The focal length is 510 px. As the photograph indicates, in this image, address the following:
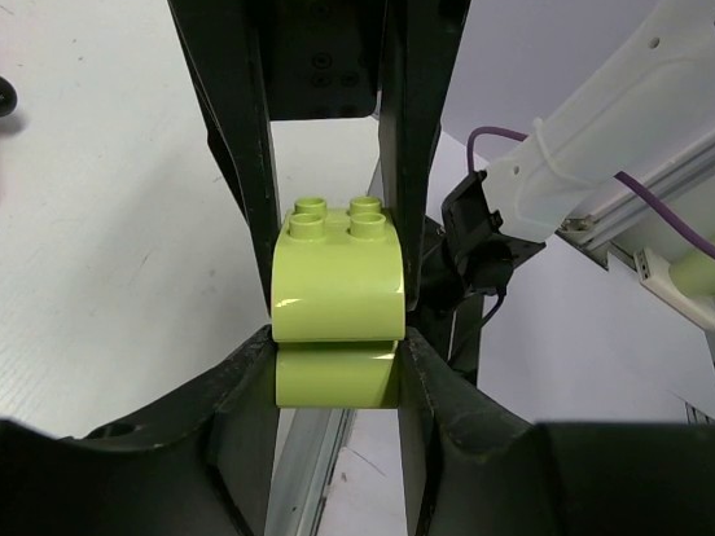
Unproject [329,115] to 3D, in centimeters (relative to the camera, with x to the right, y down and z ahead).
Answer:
(-1.0, -5.4, 18.3)

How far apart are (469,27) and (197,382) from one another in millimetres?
627

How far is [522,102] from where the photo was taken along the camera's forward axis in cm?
67.1

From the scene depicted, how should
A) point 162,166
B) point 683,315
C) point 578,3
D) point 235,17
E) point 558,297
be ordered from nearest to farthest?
point 235,17 < point 162,166 < point 578,3 < point 558,297 < point 683,315

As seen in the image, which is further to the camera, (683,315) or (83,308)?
(683,315)

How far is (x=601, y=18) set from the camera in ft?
1.899

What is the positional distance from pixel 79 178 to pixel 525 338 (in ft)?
1.591

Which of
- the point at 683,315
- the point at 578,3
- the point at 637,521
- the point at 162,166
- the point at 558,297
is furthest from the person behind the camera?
the point at 683,315

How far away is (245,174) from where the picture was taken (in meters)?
0.133

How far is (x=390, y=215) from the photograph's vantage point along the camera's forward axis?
0.147 meters

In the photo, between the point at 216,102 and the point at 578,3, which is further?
the point at 578,3

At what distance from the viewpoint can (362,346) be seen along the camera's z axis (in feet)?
0.432

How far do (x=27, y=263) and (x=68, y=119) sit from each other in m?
0.142

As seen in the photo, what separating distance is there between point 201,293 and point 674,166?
620mm

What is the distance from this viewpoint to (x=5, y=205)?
360 mm

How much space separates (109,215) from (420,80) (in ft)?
1.124

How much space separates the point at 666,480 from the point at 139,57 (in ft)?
1.862

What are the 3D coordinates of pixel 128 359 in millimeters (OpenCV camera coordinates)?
(-159, 64, 351)

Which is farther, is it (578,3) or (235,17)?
(578,3)

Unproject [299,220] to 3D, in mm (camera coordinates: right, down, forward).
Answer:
(-15, -12, 134)

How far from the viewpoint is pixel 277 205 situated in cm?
14.4

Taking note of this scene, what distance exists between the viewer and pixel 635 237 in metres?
0.848

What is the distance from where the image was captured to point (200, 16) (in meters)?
0.116
